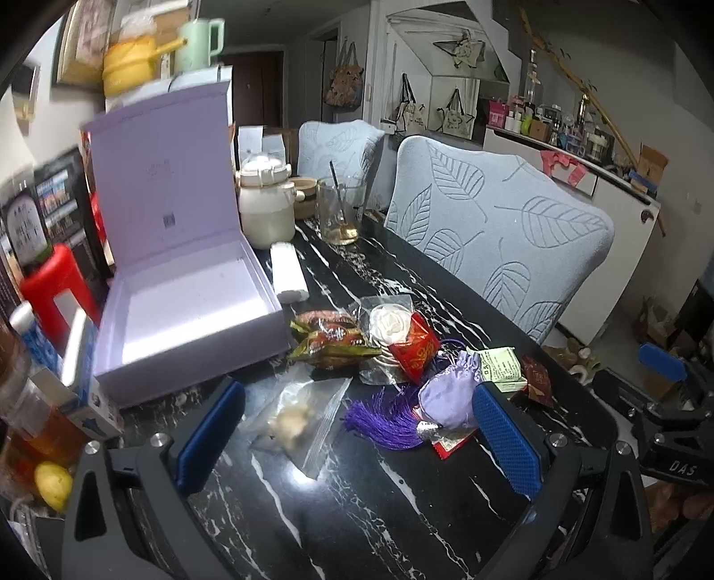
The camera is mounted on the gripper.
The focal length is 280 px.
In this image, the depth of the foil snack packets at (330,339) is roughly 26 centimeters.
In this image, the depth of pixel (260,116) is roughly 299 centimeters.
In this image, the depth of the red pouch at (415,345) is roughly 26 centimeters.
In this image, the depth of the open lilac box at (188,321) is roughly 31 centimeters.
In this image, the depth of pixel (541,120) is roughly 115 centimeters.
In this image, the depth of the black marbled tabletop at (366,513) is roughly 17 centimeters.
Along the camera's viewing axis, the slippery purple tassel at (384,421) is 23 centimeters out.
